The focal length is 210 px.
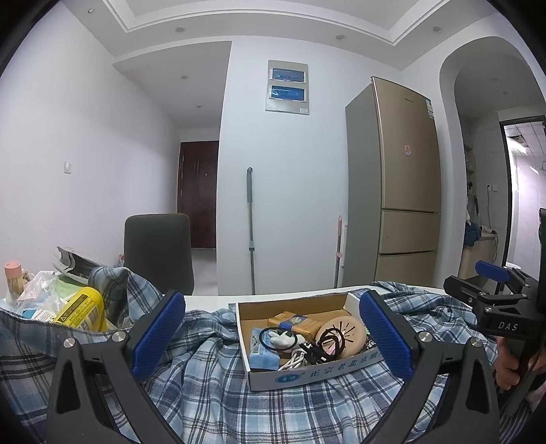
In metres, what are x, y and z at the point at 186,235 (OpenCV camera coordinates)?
(-0.447, 0.025, 1.029)

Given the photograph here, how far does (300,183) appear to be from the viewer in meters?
1.460

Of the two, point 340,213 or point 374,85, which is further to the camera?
point 340,213

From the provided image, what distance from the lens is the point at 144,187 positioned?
8.227 feet

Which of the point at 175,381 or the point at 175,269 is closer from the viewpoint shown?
the point at 175,381

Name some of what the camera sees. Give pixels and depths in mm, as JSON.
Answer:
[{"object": "shallow cardboard box", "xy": [303, 374], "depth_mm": 209}]

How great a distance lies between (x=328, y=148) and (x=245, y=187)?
0.683 m

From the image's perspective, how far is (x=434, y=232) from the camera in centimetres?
107.6

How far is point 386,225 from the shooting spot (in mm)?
1035

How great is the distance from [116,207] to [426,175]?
2826 mm

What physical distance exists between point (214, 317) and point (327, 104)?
164.5 cm

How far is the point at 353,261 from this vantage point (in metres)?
1.403

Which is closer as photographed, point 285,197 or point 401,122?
point 401,122

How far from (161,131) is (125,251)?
110.83 inches

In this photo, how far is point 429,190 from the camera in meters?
1.028

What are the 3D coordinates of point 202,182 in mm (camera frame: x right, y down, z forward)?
(-1374, -947, 3899)

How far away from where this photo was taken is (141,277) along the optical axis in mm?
264

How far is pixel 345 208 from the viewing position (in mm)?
1513
